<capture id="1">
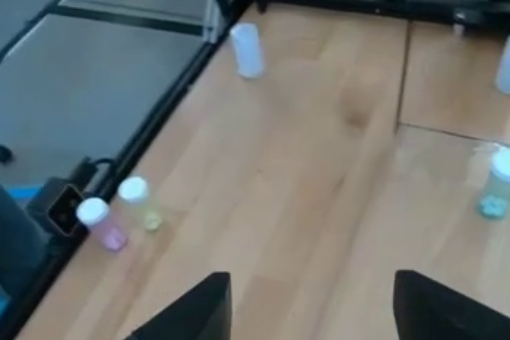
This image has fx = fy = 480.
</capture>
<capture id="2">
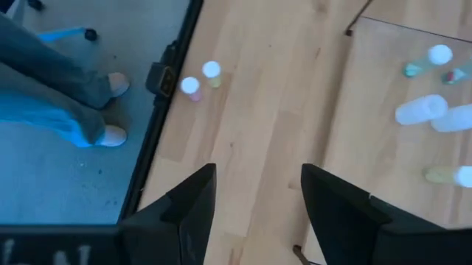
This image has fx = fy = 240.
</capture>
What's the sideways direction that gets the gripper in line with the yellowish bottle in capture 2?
right
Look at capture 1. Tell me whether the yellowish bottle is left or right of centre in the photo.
left
